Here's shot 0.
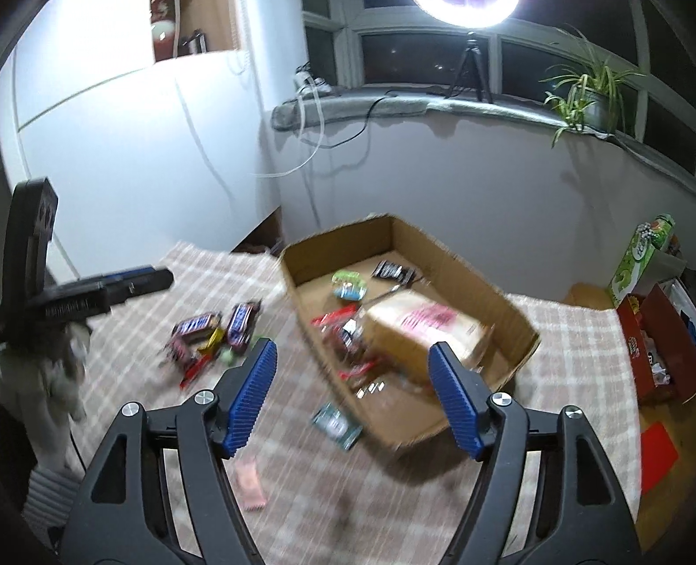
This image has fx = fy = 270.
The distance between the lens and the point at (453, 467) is 175 mm.
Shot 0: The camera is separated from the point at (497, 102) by 488 mm.
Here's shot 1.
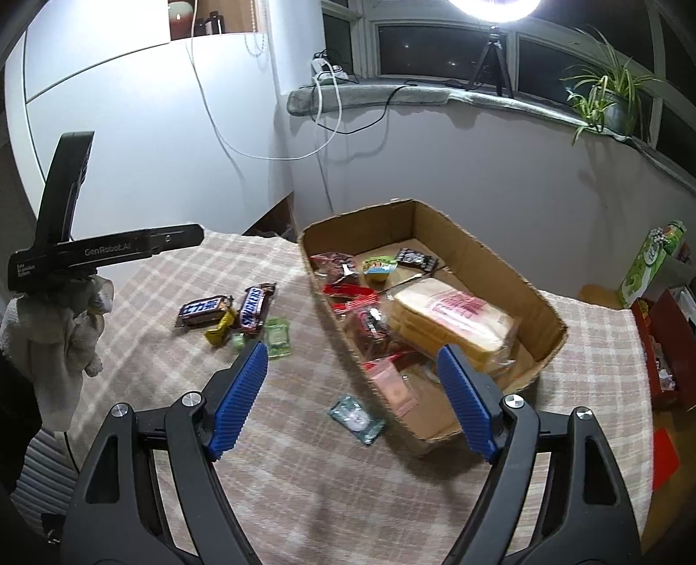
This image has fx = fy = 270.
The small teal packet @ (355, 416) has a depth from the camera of 204 mm.
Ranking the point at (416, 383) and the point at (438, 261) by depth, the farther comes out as the point at (438, 261).
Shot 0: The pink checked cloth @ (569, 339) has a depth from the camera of 238 mm.
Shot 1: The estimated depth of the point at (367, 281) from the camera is 301 mm.
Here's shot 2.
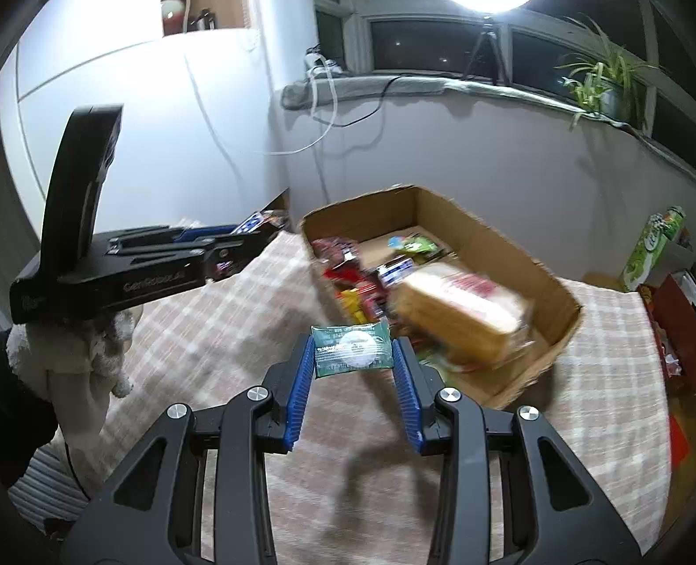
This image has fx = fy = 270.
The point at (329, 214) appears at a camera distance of 298 mm.
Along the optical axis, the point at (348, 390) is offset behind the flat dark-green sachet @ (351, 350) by 89 mm.
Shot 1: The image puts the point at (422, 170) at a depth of 606 mm.
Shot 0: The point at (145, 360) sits 276 mm from the camera.
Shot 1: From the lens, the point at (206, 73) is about 380 mm away.
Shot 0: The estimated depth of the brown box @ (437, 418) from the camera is 207 mm.
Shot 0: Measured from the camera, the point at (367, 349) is 242 mm away.
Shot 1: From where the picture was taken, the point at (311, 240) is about 312 mm away.
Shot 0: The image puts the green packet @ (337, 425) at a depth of 216 mm.
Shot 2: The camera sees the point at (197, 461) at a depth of 56 mm.
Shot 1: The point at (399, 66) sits 998 mm from the camera.
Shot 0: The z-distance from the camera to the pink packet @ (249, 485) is 173 mm.
